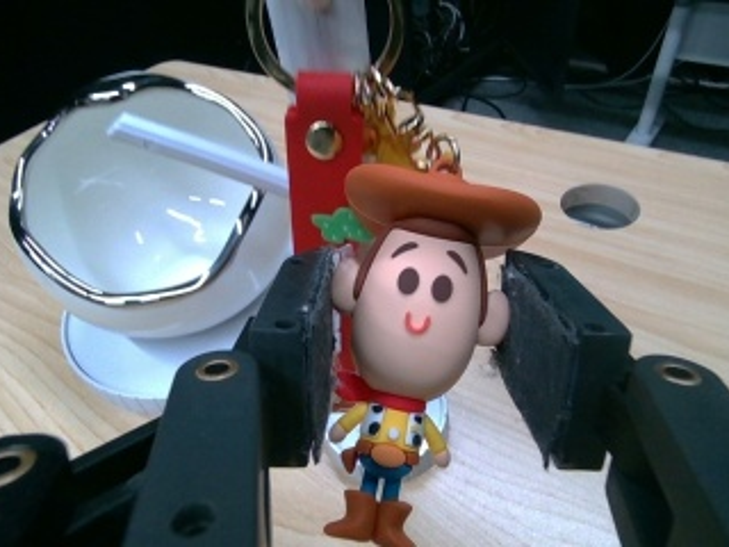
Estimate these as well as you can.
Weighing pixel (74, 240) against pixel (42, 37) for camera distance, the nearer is pixel (74, 240).
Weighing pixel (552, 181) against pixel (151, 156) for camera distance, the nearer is pixel (151, 156).
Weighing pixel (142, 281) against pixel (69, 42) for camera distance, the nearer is pixel (142, 281).
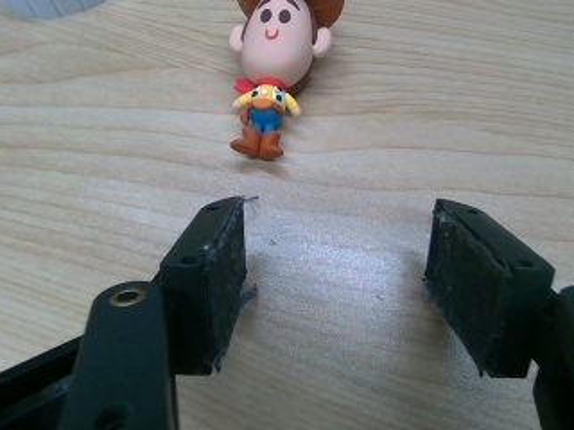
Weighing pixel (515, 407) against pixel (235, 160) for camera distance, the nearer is pixel (515, 407).
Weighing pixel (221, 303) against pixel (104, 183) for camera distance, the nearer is pixel (221, 303).
